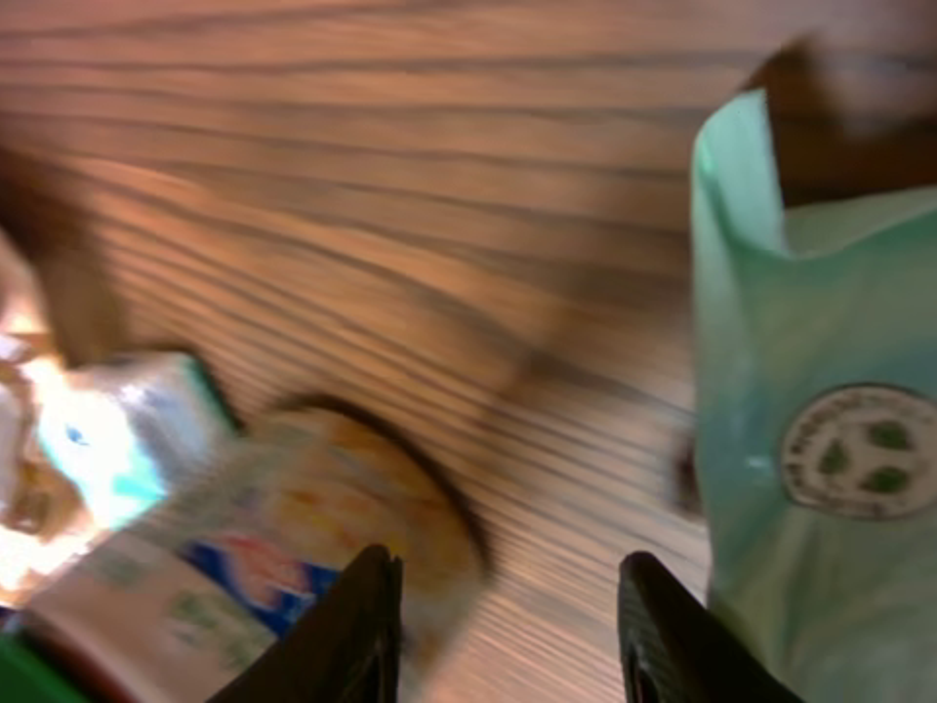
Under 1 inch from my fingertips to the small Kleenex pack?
no
